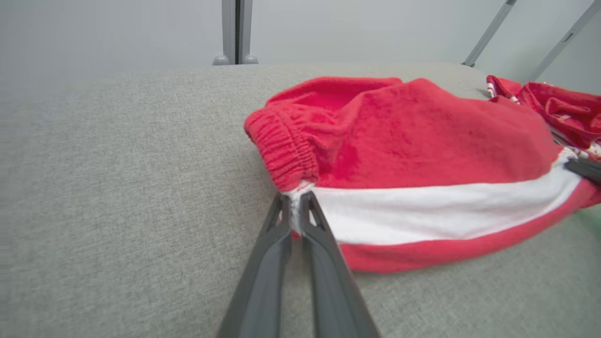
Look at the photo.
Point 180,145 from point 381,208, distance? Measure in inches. Approximately 5.5 inches
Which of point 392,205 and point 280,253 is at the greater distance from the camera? Point 392,205
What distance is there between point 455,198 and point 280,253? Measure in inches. Approximately 4.5 inches
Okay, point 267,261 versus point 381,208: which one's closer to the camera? Point 267,261
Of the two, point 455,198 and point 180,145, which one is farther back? Point 180,145
